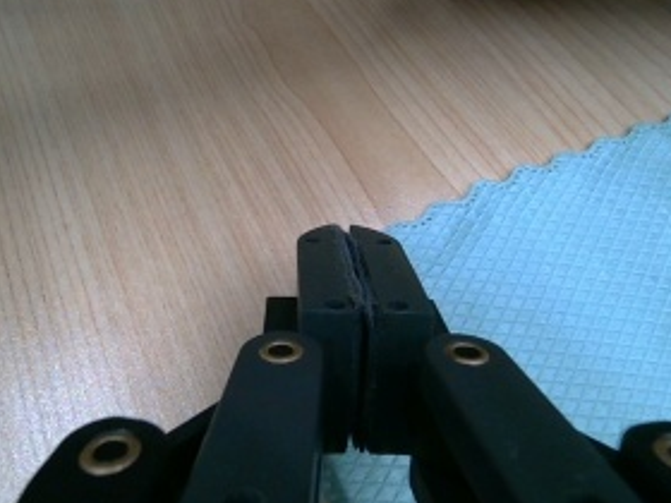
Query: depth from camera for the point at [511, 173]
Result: 13.9 centimeters.
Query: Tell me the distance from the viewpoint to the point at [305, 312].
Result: 7.7 centimeters.
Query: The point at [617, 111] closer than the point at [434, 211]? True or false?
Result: False.
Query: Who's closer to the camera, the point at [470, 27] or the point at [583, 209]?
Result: The point at [583, 209].
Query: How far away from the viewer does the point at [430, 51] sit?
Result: 16.1 centimeters.
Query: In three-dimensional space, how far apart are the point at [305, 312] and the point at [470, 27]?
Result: 13.1 centimeters.
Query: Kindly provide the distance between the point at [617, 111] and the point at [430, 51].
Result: 5.6 centimeters.
